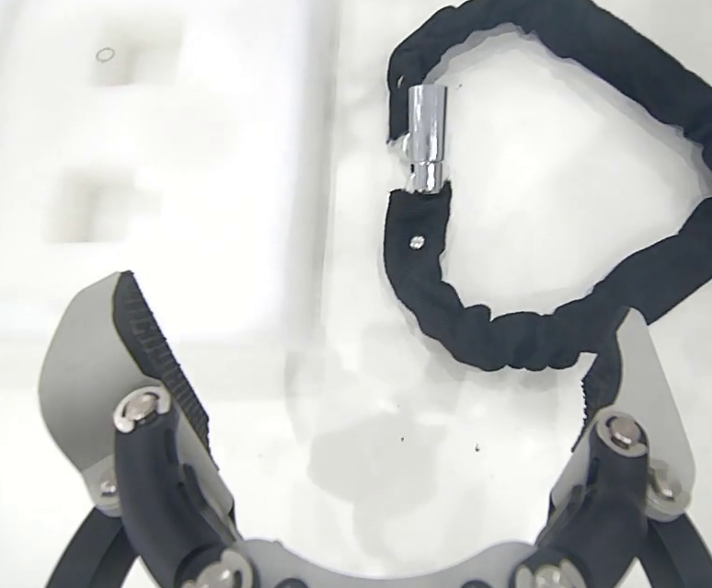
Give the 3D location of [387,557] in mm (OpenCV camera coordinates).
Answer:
(14, 119, 197)

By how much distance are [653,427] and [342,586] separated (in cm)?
6.7

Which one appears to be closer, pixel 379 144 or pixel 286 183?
pixel 286 183

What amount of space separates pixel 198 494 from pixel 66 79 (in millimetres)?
269

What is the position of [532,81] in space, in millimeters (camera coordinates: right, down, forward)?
(102, -124, 246)

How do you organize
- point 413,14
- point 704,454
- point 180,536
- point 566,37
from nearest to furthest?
point 180,536, point 704,454, point 566,37, point 413,14

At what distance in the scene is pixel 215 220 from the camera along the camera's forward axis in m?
0.209

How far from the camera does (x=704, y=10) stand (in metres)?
0.241

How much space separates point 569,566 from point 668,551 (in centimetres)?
2.9

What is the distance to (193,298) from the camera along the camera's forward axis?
0.650 feet

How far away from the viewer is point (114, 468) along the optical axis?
86 millimetres

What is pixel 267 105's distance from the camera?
0.220 meters

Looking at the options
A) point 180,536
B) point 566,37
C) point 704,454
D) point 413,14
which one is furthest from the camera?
point 413,14

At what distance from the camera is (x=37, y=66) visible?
25.7 centimetres

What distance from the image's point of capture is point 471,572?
61mm

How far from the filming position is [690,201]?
0.708 ft

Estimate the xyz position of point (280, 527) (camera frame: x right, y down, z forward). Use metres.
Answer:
(-0.035, 0.109, 0.206)

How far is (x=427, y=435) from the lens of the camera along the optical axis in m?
0.207

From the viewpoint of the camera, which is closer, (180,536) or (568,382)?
(180,536)

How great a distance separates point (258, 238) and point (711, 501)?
238 mm

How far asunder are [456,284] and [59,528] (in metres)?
0.232

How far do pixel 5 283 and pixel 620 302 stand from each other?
11.56 inches

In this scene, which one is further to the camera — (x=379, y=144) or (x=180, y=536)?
(x=379, y=144)
